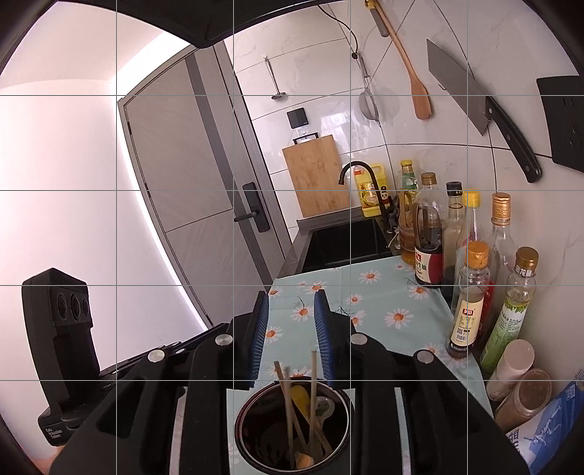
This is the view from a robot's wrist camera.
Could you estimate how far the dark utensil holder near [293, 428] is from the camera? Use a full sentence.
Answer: The depth of the dark utensil holder near [293, 428] is 17.7 cm.
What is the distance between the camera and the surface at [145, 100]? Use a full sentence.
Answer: In camera coordinates, the surface at [145, 100] has a depth of 104.0 cm.
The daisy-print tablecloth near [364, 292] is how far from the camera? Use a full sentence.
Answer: The camera sees the daisy-print tablecloth near [364, 292] at a depth of 53.6 cm.
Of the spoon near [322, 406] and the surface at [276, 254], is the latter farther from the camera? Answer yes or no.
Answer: Yes
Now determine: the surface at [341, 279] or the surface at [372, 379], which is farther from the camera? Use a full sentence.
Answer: Between the surface at [341, 279] and the surface at [372, 379], the object deeper in the scene is the surface at [341, 279].
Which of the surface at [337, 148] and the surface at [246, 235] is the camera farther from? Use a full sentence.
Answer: When the surface at [337, 148] and the surface at [246, 235] are compared by camera distance, the farther is the surface at [246, 235].
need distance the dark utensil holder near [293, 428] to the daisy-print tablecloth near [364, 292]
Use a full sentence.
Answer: The distance from the dark utensil holder near [293, 428] to the daisy-print tablecloth near [364, 292] is 40.9 cm.
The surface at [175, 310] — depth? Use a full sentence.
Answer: In camera coordinates, the surface at [175, 310] has a depth of 148.4 cm.
